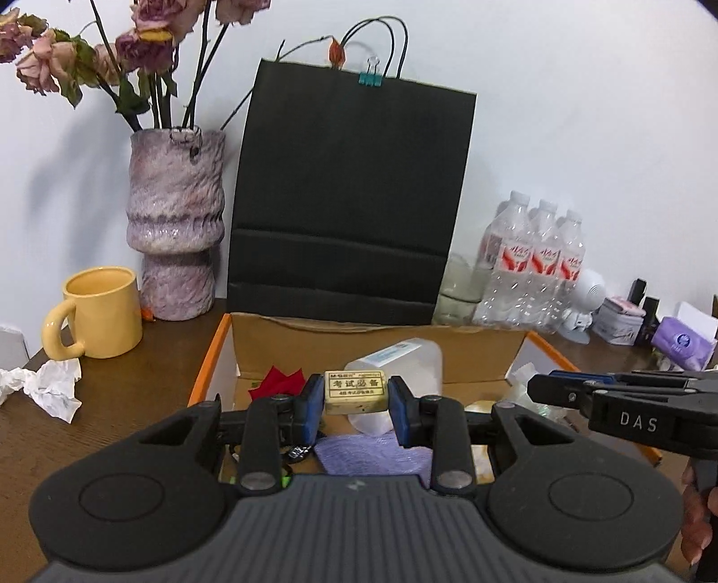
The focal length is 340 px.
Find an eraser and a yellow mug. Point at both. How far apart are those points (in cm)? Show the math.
Eraser: pixel (356, 390), depth ~ 14.0 cm
Yellow mug: pixel (101, 312), depth ~ 27.2 cm
Difference across the image ~ 26.4 cm
Depth difference = 27.2 - 14.0 = 13.2 cm
Straight-line distance = sqrt(difference across the image**2 + depth difference**2) = sqrt(26.4**2 + 13.2**2) = 29.5 cm
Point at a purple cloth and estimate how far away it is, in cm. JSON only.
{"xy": [373, 455], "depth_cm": 23.5}
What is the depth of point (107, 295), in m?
0.271
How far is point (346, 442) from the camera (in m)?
0.246
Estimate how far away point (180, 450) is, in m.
0.064
